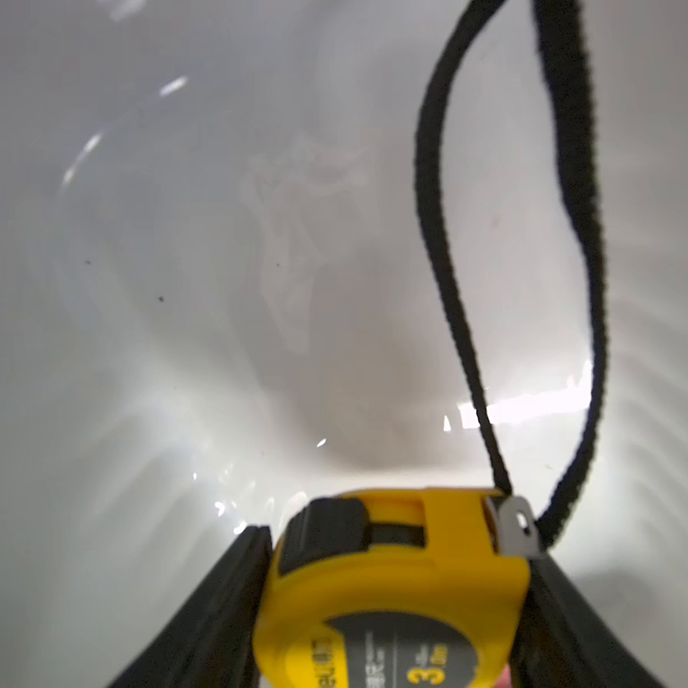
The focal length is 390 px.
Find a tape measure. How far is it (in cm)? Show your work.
Position in the image: (398, 579)
Opposite edges: (264, 588), (527, 588)
Apparent size = 527 − 264 = 263 px
Physical size ≈ 4.8 cm
Distance = focal length × physical size ÷ apparent size = 390 × 4.8 ÷ 263 = 7.1 cm
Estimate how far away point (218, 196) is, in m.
0.098
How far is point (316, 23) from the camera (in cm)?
8.3
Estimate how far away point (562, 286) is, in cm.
10.4
